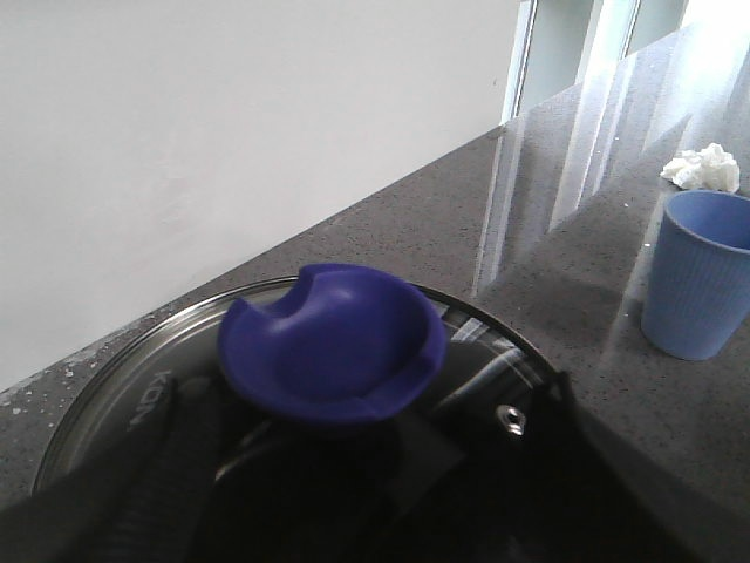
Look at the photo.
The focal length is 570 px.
**Question:** Planning a pinch grasp: is the knob narrower than the 1.3 inches finger gap?
**Answer:** Nope.

**Question:** How far does the steel-rimmed lid at (117, 375) sit from the knob at (334, 346) in inches? Number only.
**Answer:** 3.8

